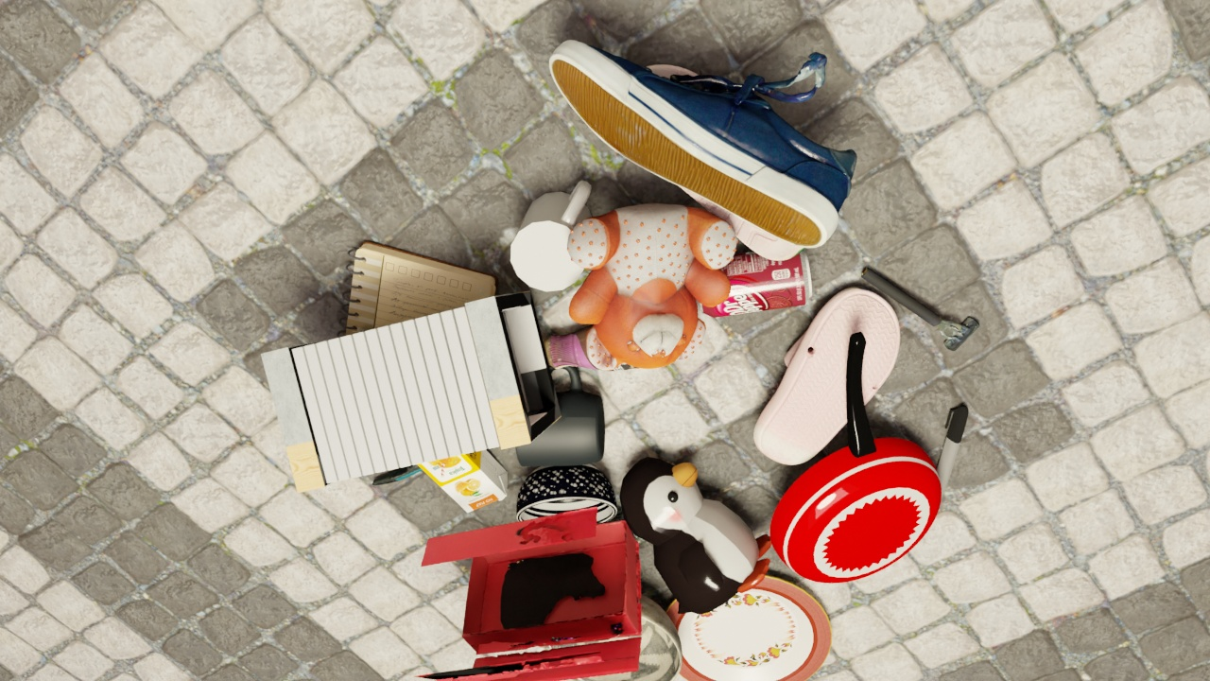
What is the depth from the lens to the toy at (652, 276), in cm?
85.4
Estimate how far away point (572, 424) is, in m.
0.962
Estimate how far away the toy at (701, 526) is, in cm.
103.4
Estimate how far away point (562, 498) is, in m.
1.017
